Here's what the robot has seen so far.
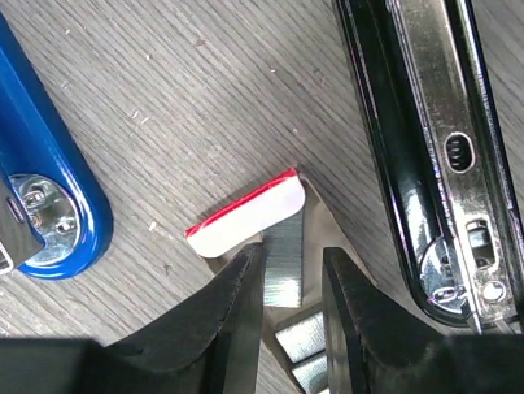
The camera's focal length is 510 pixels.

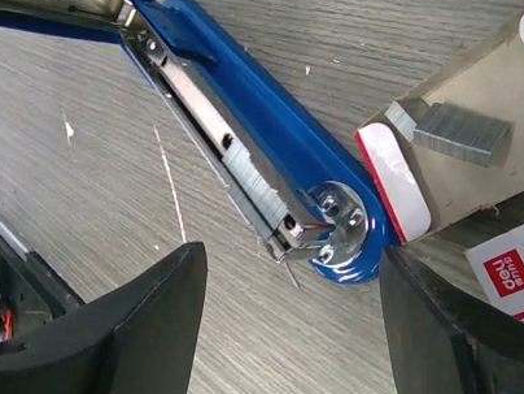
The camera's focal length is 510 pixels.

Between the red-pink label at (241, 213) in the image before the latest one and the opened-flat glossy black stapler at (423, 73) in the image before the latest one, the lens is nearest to the opened-flat glossy black stapler.
